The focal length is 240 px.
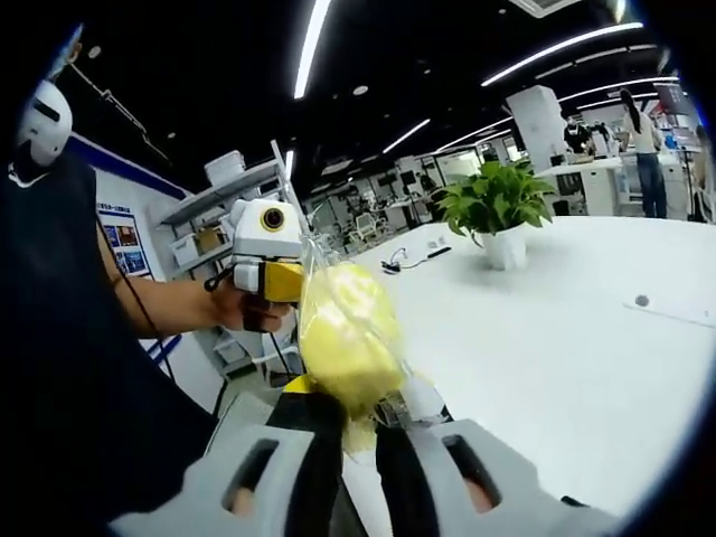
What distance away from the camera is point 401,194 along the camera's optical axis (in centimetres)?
583.4

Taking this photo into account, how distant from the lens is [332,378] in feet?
0.255

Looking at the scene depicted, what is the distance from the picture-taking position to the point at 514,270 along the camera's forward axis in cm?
58.8

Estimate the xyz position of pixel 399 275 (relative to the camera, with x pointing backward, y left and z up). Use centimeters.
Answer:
(-96.8, -16.7, -4.8)

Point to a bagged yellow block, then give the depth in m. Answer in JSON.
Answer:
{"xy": [341, 329], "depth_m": 0.083}

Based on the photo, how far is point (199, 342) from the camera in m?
1.933

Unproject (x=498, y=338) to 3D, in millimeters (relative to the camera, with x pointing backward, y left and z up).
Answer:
(-386, -270, -145)

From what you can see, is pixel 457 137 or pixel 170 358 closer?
pixel 170 358

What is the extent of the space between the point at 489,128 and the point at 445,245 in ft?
17.658

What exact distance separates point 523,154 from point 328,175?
487.0cm

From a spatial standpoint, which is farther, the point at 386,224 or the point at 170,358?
the point at 386,224

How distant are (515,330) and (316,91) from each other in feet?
11.266

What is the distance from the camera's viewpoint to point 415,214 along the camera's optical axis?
5.336 meters

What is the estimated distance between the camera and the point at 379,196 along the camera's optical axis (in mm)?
5842

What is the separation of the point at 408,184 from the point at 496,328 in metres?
5.604

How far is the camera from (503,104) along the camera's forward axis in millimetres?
3797

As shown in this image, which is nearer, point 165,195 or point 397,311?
point 397,311

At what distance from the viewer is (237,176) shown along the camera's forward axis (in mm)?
1842
